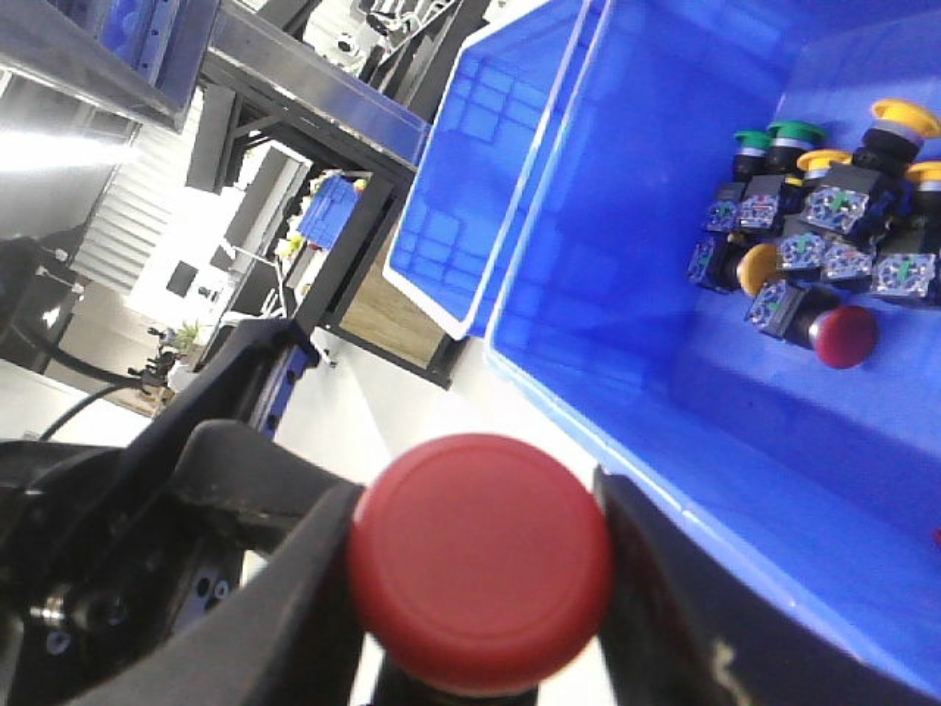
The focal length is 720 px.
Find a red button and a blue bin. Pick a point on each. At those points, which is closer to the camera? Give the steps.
Red button: at (481, 544), depth ~ 9.2 cm
Blue bin: at (791, 464), depth ~ 43.4 cm
Comparison: 9.2 < 43.4
Closer: red button
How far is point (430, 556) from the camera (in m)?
0.090
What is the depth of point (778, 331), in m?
0.445
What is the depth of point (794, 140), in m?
0.493
